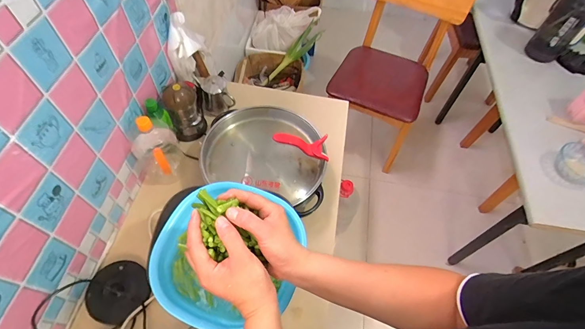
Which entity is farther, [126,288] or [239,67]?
[239,67]

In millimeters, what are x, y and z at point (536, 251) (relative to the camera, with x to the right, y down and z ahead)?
(1279, 456, 1675)

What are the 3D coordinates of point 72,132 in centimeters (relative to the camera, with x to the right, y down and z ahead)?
(-46.8, -6.7, 66.0)

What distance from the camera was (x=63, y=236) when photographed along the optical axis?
2.231 ft

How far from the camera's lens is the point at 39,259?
0.63 metres

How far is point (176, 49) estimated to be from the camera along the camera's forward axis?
102.6 centimetres

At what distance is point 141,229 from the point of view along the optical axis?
0.89 meters

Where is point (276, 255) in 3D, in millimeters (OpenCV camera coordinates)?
(-20, 110, 378)

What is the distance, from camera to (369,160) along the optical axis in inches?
82.08

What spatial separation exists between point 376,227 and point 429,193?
1.239ft

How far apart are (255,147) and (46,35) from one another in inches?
23.29

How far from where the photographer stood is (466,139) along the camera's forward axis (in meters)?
2.04

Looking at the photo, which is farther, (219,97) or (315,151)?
(219,97)

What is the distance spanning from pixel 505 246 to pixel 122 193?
1.90m

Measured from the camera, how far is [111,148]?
2.641ft

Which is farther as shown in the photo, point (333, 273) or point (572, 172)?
point (572, 172)

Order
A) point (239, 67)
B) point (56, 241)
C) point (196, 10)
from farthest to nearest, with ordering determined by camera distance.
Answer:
1. point (239, 67)
2. point (196, 10)
3. point (56, 241)

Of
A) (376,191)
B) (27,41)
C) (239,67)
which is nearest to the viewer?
(27,41)

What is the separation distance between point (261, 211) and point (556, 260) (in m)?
1.52

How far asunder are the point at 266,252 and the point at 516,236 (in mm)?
1798

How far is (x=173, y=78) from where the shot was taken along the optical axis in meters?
1.09

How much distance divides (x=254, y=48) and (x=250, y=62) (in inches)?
4.36

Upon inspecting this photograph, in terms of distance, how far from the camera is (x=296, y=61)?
6.794 ft
